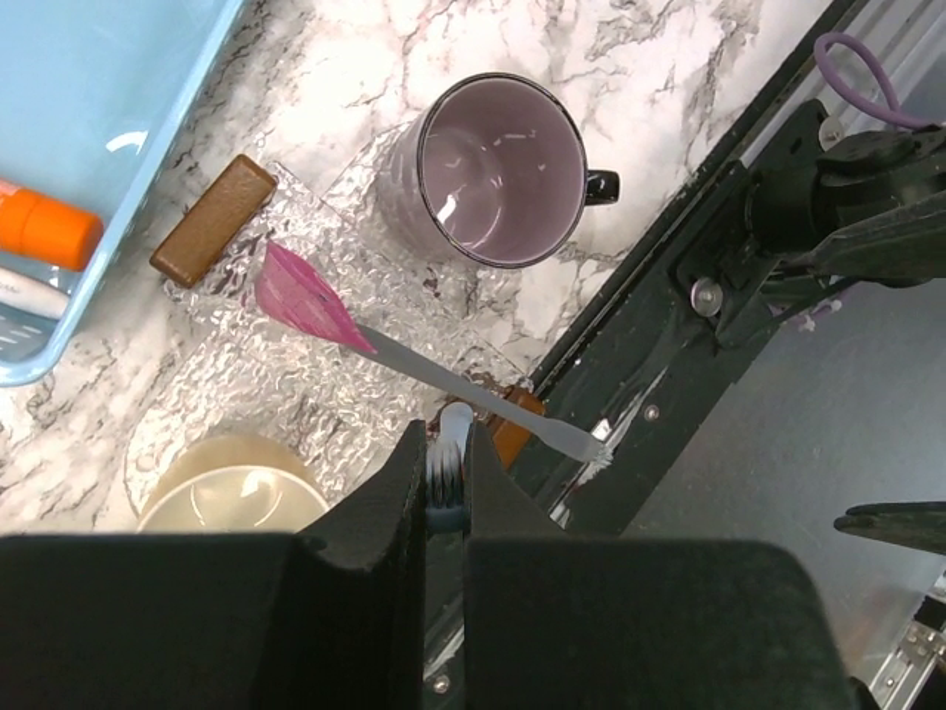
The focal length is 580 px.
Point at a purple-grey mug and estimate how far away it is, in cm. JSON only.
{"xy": [500, 170], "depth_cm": 34.9}
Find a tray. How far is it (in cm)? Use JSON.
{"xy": [104, 74], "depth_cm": 27.6}
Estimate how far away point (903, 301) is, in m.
0.54
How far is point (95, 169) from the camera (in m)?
0.28
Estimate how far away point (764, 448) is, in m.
0.49
